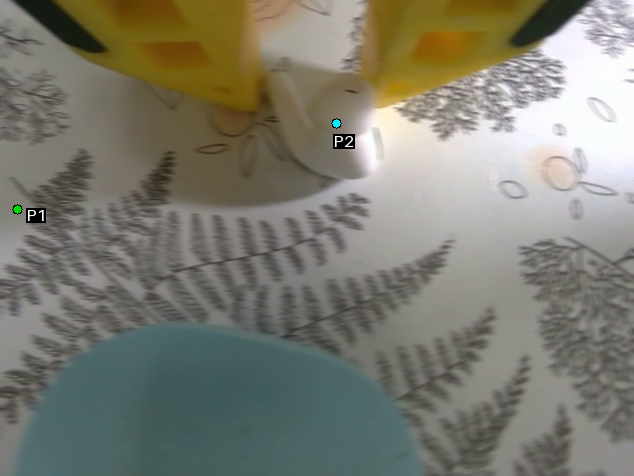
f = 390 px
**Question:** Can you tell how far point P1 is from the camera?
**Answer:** Approximately 0.084 meters.

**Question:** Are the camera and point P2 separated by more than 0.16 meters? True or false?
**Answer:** false

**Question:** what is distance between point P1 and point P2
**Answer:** approx 0.072 meters

